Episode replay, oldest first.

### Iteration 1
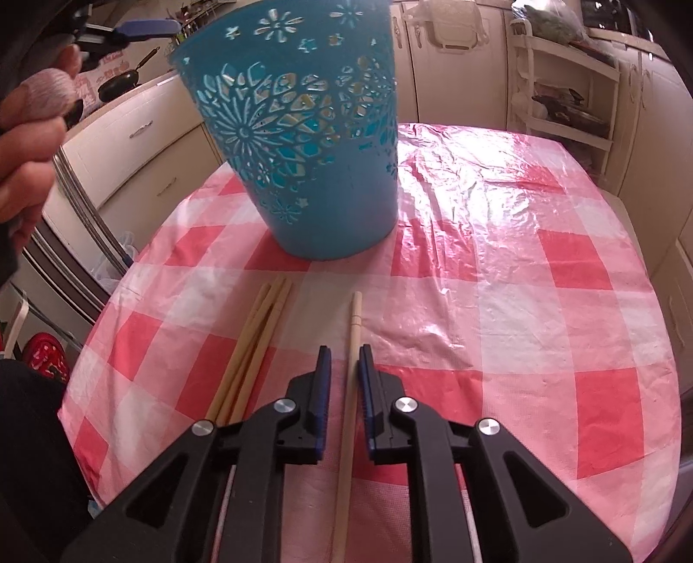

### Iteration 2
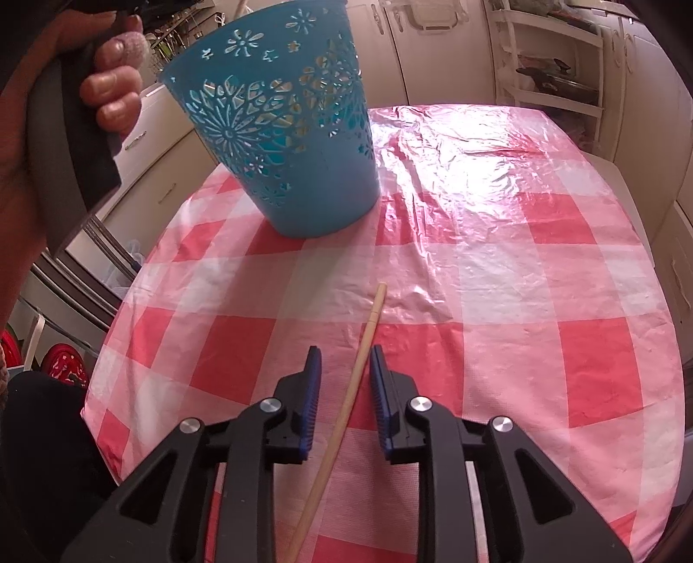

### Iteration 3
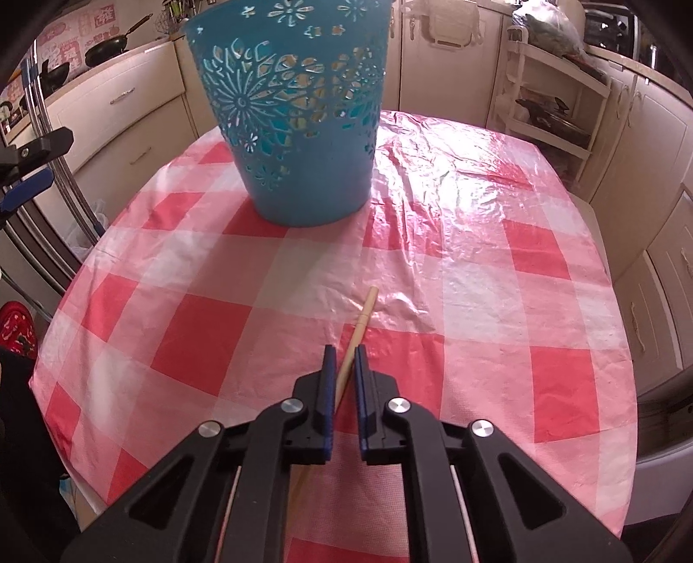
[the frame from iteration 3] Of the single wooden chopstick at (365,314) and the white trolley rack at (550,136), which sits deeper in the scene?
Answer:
white trolley rack
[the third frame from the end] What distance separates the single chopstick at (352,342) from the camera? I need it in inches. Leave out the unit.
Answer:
5
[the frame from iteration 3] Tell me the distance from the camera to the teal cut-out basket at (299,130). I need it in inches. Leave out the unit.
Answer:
5
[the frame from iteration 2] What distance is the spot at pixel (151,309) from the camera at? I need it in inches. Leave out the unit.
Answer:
8
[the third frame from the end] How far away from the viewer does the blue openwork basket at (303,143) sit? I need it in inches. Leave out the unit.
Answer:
4
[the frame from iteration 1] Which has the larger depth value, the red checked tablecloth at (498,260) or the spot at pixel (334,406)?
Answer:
red checked tablecloth at (498,260)
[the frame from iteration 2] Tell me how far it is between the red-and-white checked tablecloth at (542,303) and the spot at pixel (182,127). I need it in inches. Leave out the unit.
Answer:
62
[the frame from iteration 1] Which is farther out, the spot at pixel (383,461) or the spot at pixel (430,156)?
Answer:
spot at pixel (430,156)
